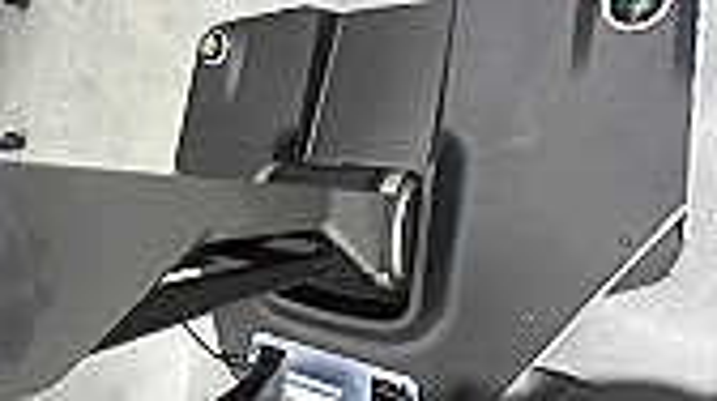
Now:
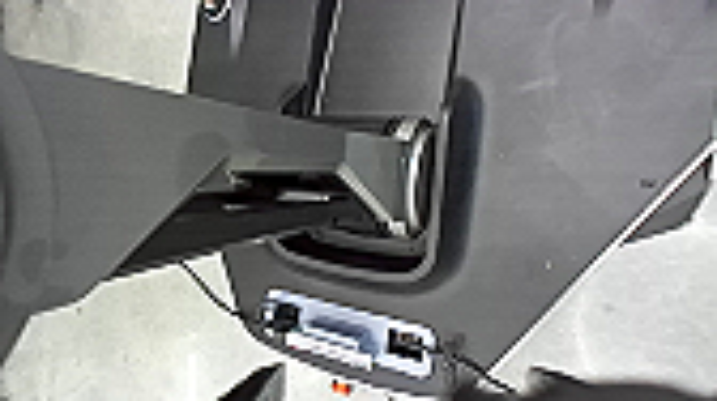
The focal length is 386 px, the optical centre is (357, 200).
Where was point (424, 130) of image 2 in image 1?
[411, 181]
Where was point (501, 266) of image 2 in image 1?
[484, 318]
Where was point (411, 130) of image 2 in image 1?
[399, 180]
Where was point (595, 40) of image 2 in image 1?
[572, 102]
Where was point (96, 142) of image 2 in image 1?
[82, 224]
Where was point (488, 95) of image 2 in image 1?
[471, 150]
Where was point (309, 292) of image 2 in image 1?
[294, 337]
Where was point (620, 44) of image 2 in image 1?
[595, 107]
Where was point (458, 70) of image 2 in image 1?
[444, 124]
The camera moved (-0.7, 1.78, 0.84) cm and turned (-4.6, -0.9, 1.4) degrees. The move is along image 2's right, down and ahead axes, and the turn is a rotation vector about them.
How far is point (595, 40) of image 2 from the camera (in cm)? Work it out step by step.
Same point in image 1: (572, 102)
Lens distortion: small
With the camera's turn undone = (572, 102) rotated by (4.6, 0.9, -1.4) degrees = (583, 62)
Disparity in y = 62 − 40 = 22 px
Pixels from centre = 62 − 200 = -138 px
Depth = (focal length × move down − pixels from centre × move ahead) ÷ disparity = (386 × 1.78 − (-138) × 0.84) ÷ 22 = (687.08 − (-115.92)) ÷ 22 = 803 ÷ 22 = 36.5 cm
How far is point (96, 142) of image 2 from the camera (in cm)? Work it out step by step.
Same point in image 1: (82, 224)
Lens distortion: small
With the camera's turn undone = (82, 224) rotated by (4.6, 0.9, -1.4) degrees = (92, 199)
Disparity in y = 199 − 142 = 57 px
Pixels from centre = 199 − 200 = -1 px
Depth = (focal length × move down − pixels from centre × move ahead) ÷ disparity = (386 × 1.78 − (-1) × 0.84) ÷ 57 = (687.08 − (-0.84)) ÷ 57 = 687.92 ÷ 57 = 12.1 cm
